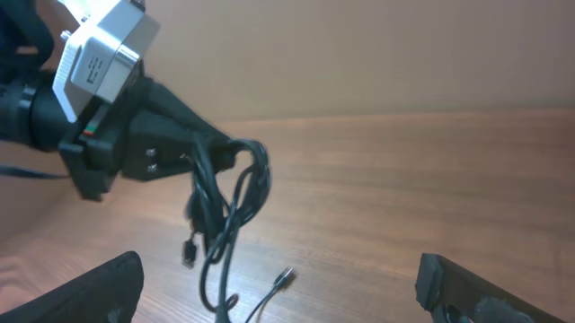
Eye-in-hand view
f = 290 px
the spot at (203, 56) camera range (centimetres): 77.9
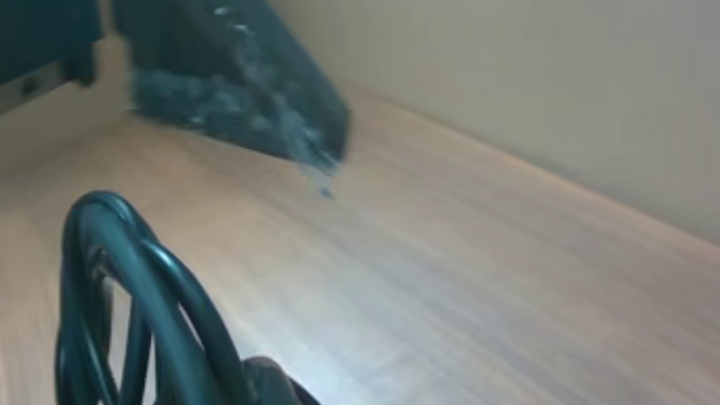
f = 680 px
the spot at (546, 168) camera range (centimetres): 78.8
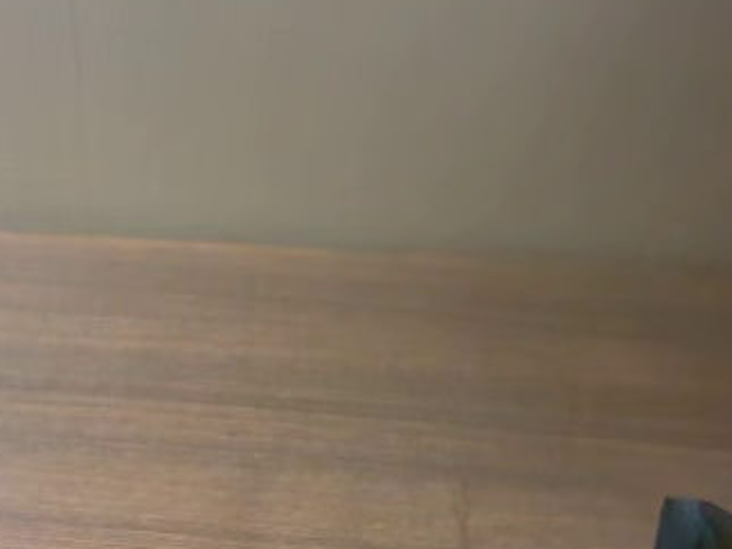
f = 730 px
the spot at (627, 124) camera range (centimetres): 61.5
